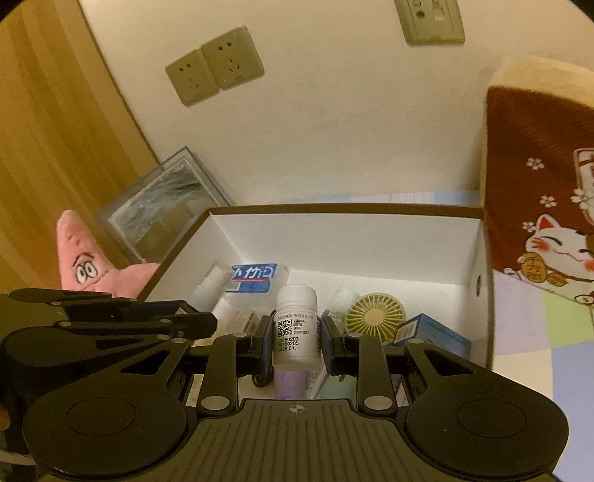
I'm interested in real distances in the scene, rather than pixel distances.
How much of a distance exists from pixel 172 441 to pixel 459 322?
0.972 feet

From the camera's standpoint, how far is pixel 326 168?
45.2 cm

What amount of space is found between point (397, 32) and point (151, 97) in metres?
0.438

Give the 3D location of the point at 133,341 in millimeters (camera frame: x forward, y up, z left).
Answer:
(108, -39, 75)

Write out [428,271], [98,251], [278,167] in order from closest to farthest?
[428,271]
[98,251]
[278,167]

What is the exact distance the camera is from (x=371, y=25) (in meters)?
0.258

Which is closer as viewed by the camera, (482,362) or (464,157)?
(482,362)

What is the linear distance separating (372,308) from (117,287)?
0.331 metres

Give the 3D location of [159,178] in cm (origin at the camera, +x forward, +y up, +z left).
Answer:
(44.9, 14.3, 25.1)

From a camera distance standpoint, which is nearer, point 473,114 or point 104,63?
point 473,114

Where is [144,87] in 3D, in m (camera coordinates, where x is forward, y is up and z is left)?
(0.396, 0.322, 0.289)

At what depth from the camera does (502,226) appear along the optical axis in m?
0.234

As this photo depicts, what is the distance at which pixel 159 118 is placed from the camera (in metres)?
0.447

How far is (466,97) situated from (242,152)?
38.4 cm

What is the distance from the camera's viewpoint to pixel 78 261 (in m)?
0.314

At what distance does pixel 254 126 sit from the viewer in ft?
1.399

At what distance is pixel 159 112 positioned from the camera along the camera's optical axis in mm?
436

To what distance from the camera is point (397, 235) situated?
0.885 ft

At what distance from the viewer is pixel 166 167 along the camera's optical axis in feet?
1.494

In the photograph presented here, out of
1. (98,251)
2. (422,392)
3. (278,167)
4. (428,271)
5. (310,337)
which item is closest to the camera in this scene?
(422,392)

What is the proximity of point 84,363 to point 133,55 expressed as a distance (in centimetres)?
54.0

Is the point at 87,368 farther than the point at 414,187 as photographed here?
No

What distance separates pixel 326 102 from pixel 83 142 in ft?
1.390
